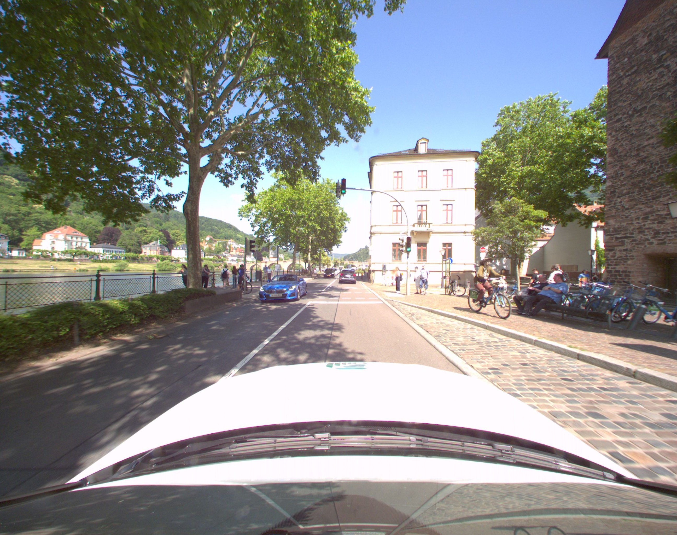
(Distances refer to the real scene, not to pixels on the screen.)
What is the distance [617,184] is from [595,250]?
11274 mm

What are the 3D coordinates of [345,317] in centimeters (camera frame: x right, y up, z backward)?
(6, -158, -783)

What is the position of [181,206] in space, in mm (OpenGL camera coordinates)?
(-6535, 2381, -10232)

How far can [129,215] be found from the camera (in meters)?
13.8

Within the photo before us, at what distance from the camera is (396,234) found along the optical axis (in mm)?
28145

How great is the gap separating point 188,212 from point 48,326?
6.65m

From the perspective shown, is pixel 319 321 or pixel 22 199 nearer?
pixel 319 321

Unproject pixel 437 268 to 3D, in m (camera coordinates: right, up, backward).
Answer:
(10.25, -0.23, -27.43)

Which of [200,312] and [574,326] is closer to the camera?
[574,326]

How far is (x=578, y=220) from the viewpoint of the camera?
3963cm

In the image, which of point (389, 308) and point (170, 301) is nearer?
point (170, 301)

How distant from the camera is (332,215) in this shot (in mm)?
31841

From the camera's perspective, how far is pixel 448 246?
27.5m

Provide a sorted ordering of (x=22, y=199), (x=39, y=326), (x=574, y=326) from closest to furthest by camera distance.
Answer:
(x=39, y=326) → (x=574, y=326) → (x=22, y=199)

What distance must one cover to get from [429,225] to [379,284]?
8386mm

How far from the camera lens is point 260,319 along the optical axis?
25.6 feet

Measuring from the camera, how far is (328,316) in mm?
8116

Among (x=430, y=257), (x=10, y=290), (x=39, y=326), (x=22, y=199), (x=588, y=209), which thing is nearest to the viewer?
(x=39, y=326)

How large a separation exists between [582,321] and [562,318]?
0.50 metres

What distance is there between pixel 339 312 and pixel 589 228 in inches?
1611

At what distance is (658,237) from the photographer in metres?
12.2

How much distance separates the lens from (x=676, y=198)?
484 centimetres

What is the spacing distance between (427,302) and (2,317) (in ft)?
35.3
